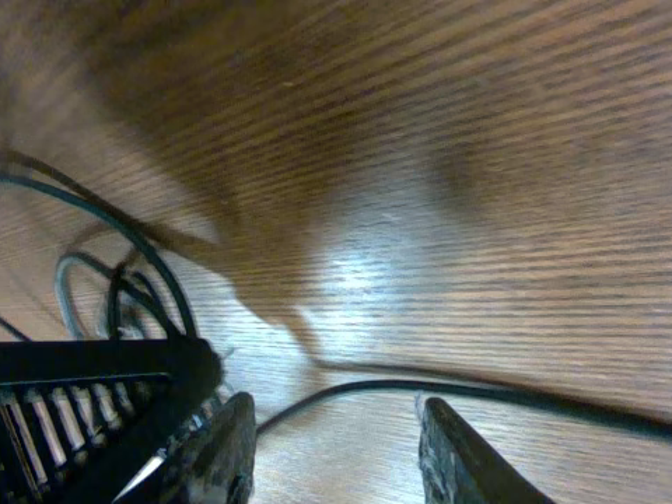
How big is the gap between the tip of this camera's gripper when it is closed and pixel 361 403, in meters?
0.053

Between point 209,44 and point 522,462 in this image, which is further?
point 522,462

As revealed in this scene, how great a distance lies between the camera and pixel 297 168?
10.7 centimetres

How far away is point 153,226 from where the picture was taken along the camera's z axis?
0.153 metres

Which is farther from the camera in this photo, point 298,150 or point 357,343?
point 357,343

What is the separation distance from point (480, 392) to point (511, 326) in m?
0.025

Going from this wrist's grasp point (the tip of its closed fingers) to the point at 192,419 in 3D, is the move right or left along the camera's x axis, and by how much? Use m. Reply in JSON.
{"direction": "left", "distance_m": 0.043}

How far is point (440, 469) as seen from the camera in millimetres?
77

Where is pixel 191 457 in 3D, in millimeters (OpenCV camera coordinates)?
(-21, 30, 66)

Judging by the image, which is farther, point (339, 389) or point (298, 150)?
point (339, 389)

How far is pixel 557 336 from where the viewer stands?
0.095m

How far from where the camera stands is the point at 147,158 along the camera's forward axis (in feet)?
0.442

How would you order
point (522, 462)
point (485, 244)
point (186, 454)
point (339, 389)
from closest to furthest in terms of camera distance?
point (186, 454), point (485, 244), point (522, 462), point (339, 389)

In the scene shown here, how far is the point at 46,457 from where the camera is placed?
11.0 centimetres

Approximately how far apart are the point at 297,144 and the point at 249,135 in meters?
0.014

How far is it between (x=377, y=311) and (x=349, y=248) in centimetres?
1.9

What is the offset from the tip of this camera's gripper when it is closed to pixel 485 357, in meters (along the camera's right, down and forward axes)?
(0.035, -0.009, 0.014)

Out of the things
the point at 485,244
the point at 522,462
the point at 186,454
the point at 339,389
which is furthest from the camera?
the point at 339,389

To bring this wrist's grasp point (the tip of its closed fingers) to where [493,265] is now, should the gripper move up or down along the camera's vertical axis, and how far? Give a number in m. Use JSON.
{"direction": "up", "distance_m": 0.032}

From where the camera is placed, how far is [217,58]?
0.335 ft

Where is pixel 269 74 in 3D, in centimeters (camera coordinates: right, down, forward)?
(-1.4, -3.8, 9.7)

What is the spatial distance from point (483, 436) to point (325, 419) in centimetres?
6.0

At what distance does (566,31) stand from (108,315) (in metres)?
0.202

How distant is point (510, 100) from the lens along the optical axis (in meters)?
0.075

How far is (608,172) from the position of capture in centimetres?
7.4

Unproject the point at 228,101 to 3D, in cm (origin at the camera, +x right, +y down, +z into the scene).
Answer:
(-2.5, -3.6, 10.7)

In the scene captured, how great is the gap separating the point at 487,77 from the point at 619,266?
41mm
